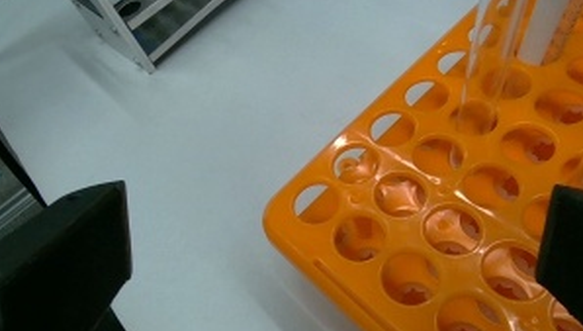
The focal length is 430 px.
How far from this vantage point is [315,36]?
30.0 cm

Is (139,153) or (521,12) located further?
(139,153)

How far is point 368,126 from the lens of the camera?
178 mm

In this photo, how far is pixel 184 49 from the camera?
33.3 centimetres

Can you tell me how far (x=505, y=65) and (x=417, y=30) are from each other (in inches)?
5.35

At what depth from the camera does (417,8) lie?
288mm

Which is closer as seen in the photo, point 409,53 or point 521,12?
point 521,12

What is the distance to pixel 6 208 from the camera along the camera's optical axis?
131.2 centimetres

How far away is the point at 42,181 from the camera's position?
0.945 ft

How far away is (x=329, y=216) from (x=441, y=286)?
0.156 feet

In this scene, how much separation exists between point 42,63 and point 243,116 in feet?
0.753

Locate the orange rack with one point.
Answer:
(423, 222)

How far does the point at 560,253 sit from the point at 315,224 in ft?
0.286

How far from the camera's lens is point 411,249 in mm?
144

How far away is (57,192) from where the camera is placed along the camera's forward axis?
277mm

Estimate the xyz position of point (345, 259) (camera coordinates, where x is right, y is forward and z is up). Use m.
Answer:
(0.019, 0.147, -0.032)

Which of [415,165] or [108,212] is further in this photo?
[415,165]

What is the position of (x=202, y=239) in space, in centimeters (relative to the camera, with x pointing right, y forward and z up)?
(-4.8, 22.7, -4.0)
